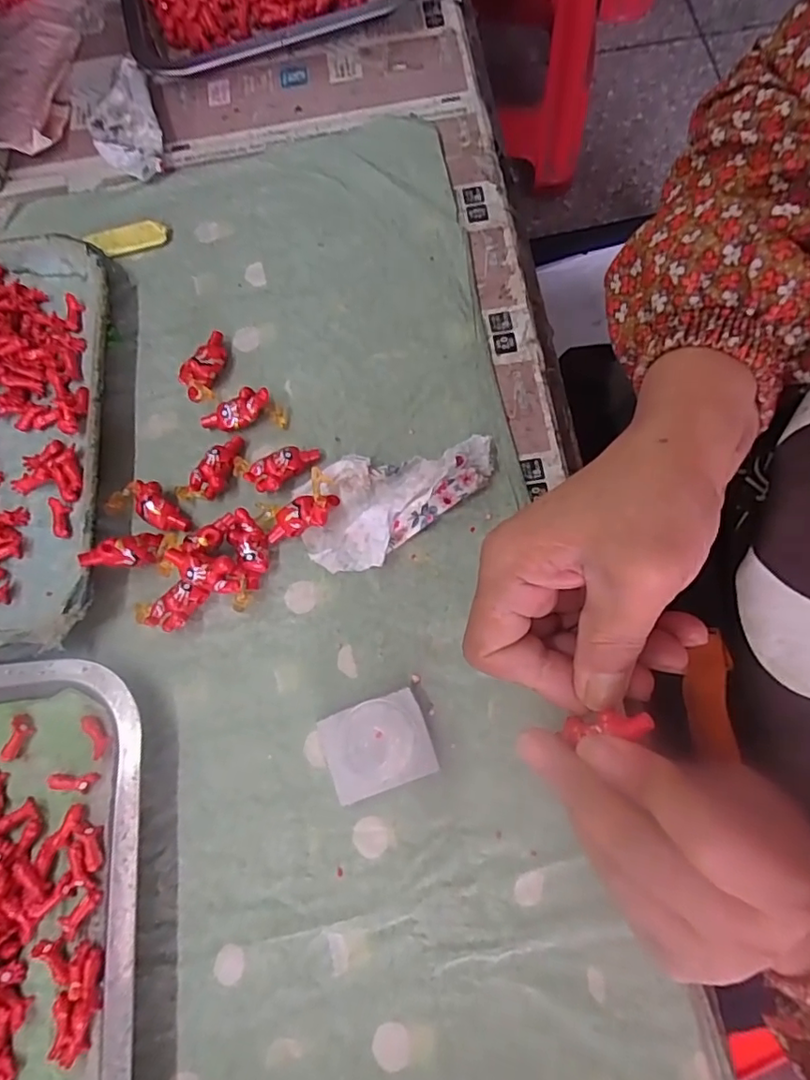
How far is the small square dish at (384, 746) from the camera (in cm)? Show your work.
Opposite edges: (326, 765), (427, 727)
Real span ~ 5.3 cm
Span in the image = sqrt((427 - 326)**2 + (765 - 727)**2) = 108 px
Focal length ~ 570 px
Distance from the camera = focal length * real span / span in the image = 570 * 5.3 / 108 = 28.0 cm
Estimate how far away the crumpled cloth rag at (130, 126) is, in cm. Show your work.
Opposite edges: (122, 59), (156, 176)
Real span ~ 8.4 cm
Span in the image = sqrt((156 - 122)**2 + (176 - 59)**2) = 122 px
Distance from the camera = focal length * real span / span in the image = 570 * 8.4 / 122 = 39.2 cm
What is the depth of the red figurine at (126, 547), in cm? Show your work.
Opposite edges: (78, 559), (160, 546)
Real span ~ 4.4 cm
Span in the image = sqrt((160 - 78)**2 + (559 - 546)**2) = 83 px
Distance from the camera = focal length * real span / span in the image = 570 * 4.4 / 83 = 30.2 cm
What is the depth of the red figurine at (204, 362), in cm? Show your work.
Opposite edges: (229, 346), (186, 391)
Real span ~ 3.6 cm
Span in the image = sqrt((229 - 186)**2 + (391 - 346)**2) = 62 px
Distance from the camera = focal length * real span / span in the image = 570 * 3.6 / 62 = 33.1 cm
